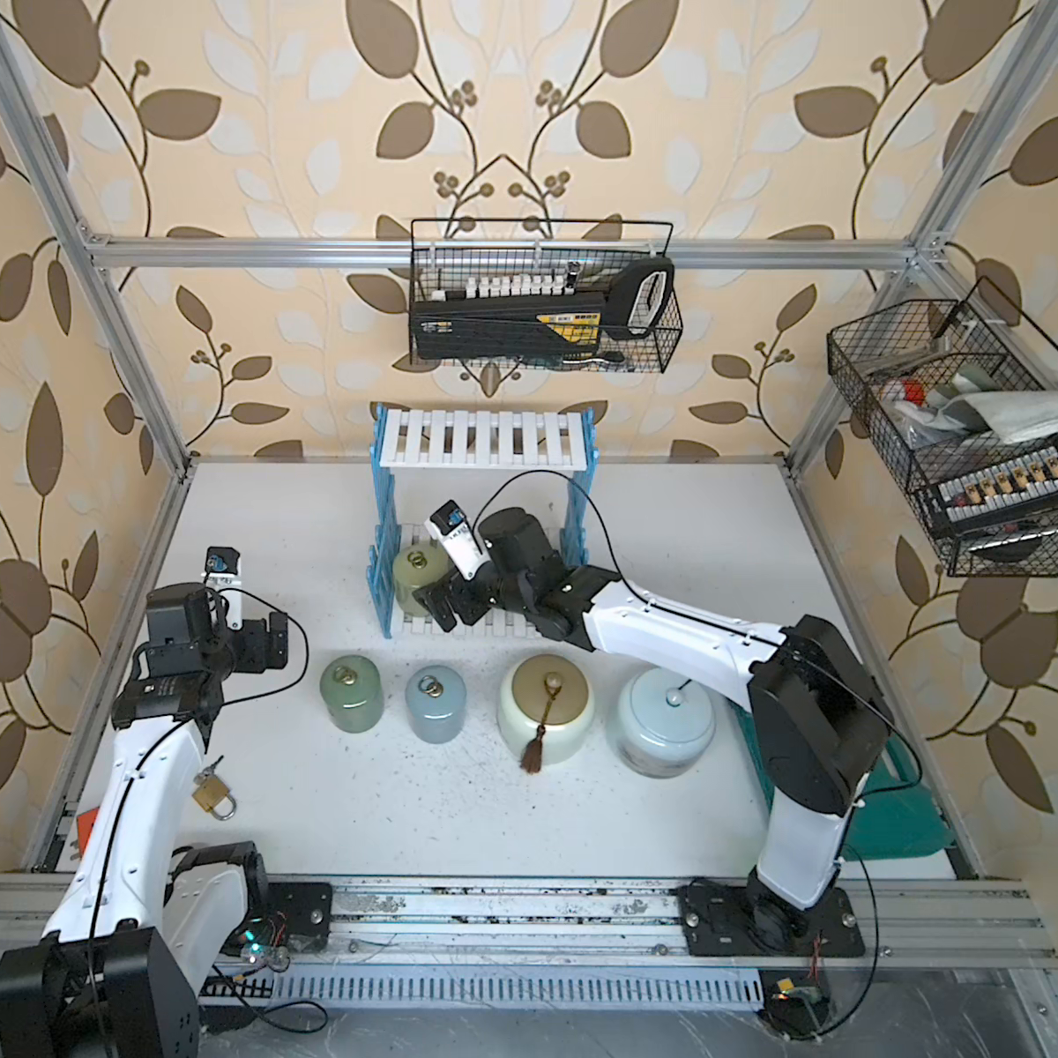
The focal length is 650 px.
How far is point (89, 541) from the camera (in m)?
0.99
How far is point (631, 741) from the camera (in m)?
0.81
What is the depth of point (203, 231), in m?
0.93
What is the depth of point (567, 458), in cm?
85.3
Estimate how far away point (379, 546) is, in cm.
92.2
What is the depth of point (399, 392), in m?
1.14
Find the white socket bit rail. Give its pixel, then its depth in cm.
(477, 288), 84.5 cm
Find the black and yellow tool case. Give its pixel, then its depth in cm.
(636, 306), 88.4 cm
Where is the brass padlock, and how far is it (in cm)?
(214, 788), 85.1 cm
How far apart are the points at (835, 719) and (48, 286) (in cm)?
104.9
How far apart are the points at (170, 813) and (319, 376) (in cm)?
78.1
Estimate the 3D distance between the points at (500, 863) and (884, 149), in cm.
103.8
